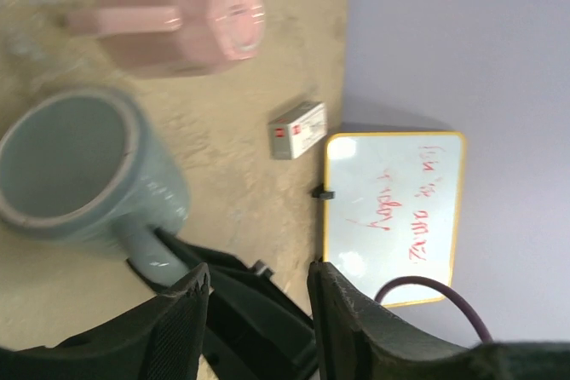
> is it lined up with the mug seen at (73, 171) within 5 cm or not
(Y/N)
N
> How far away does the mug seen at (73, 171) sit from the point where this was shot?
21.0 cm
